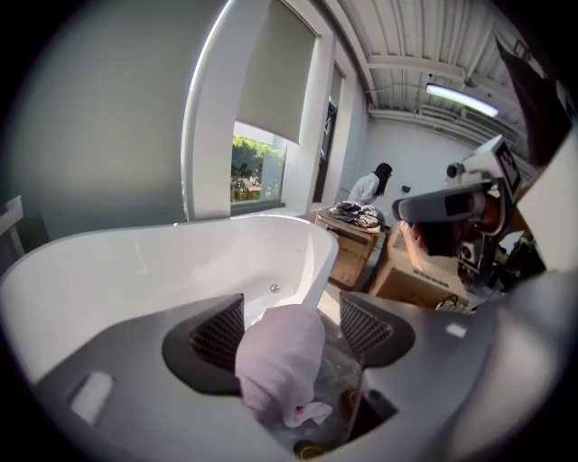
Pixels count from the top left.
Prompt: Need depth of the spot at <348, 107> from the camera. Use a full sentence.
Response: Looking through the camera, the spot at <348, 107> is about 1.453m away.

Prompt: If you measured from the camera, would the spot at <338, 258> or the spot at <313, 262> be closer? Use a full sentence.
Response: For the spot at <338, 258> versus the spot at <313, 262>, closer to the camera is the spot at <313, 262>.

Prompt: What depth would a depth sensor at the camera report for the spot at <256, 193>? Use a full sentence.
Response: Along the camera's viewing axis, the spot at <256, 193> is 1.258m out.

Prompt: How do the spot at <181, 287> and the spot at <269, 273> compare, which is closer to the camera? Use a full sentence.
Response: Checking the spot at <181, 287> against the spot at <269, 273>, the one with less depth is the spot at <181, 287>.

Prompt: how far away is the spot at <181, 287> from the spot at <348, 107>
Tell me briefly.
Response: Straight-line distance, the spot at <348, 107> to the spot at <181, 287>: 2.580m.

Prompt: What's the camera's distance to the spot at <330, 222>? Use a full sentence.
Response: The scene depth at the spot at <330, 222> is 0.943m.

